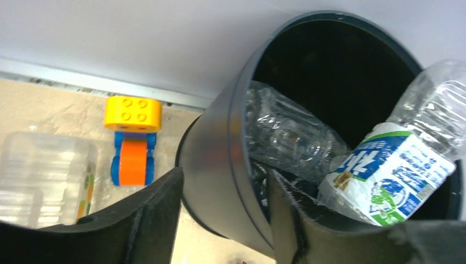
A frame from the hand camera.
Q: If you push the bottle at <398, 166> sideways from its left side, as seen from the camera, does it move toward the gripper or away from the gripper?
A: away from the gripper
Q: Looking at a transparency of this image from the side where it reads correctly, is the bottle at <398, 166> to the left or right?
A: right
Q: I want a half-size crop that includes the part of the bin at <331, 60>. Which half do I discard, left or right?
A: left
